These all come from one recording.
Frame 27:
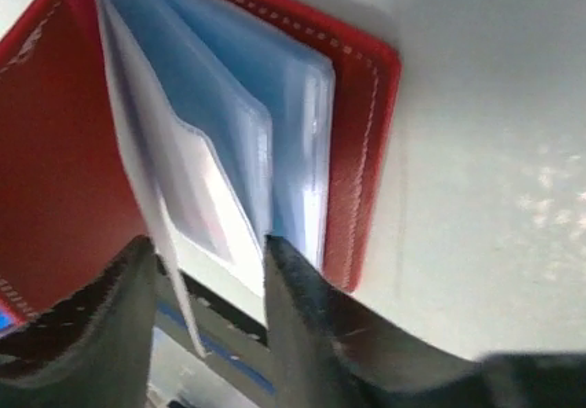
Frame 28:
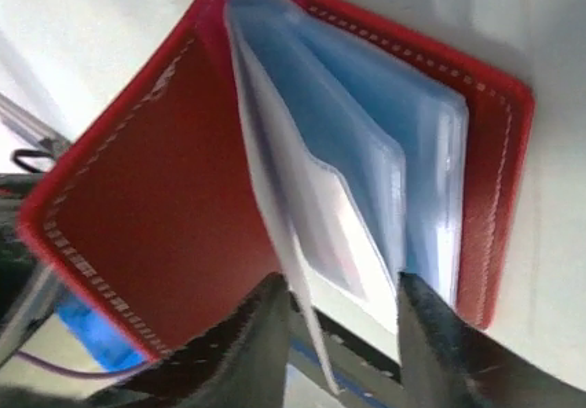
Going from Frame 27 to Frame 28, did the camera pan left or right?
left

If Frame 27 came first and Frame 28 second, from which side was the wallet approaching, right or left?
left

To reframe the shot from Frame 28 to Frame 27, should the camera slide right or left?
right

